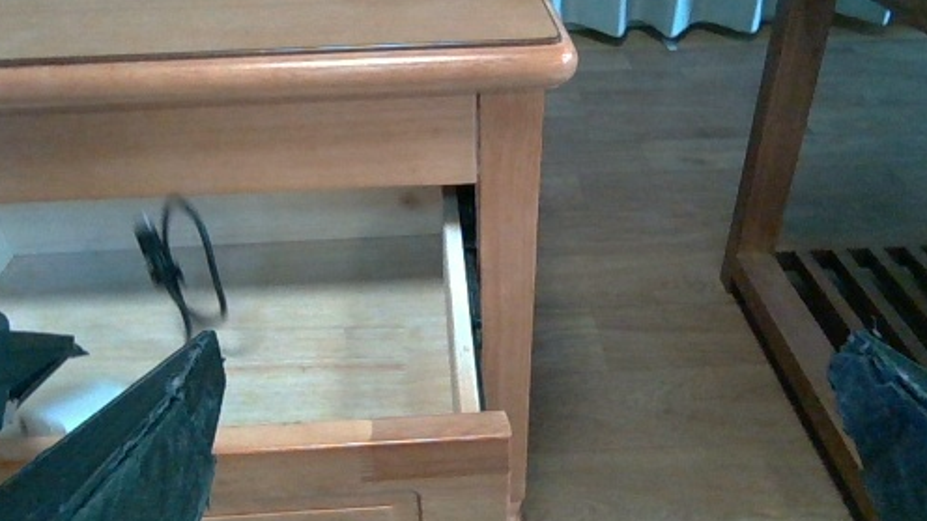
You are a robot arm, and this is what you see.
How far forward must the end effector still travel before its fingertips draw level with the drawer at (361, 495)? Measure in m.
0.124

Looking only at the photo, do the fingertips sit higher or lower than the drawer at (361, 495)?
higher

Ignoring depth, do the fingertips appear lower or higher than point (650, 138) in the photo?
lower

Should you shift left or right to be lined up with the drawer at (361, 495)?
left

